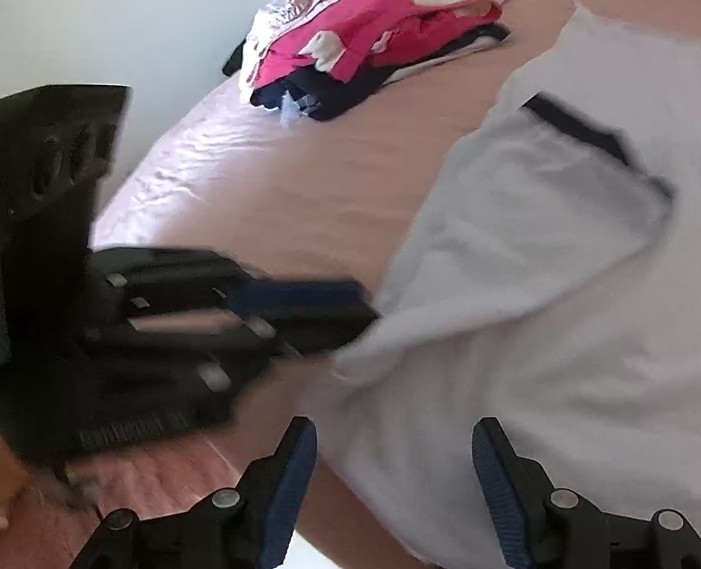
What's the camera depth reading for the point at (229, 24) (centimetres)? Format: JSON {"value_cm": 164.7}
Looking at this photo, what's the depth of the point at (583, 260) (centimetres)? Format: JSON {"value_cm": 15.4}
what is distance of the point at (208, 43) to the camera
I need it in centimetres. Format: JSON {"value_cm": 162.6}
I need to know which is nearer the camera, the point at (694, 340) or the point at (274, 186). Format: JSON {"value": "point at (694, 340)"}
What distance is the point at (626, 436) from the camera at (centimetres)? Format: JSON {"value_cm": 11.0}
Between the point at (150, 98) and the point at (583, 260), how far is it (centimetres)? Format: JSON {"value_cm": 204.6}
